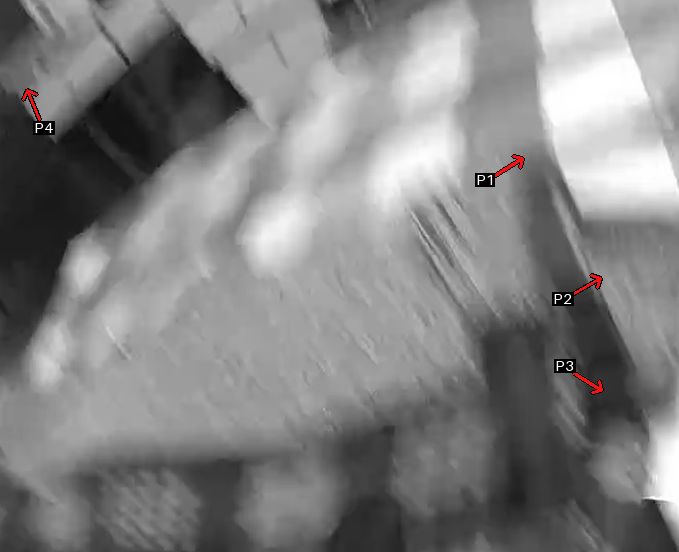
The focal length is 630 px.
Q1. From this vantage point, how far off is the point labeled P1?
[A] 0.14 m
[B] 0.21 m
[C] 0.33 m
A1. C

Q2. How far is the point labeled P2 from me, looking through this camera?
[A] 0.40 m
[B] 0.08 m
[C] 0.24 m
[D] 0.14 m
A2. C

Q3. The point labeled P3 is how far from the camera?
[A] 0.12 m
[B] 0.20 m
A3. B

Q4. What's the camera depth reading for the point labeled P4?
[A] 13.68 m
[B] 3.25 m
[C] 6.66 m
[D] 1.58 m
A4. D

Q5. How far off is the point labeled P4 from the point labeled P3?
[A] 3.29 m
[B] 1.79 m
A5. B

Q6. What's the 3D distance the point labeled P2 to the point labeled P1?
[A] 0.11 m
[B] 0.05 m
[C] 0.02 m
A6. A

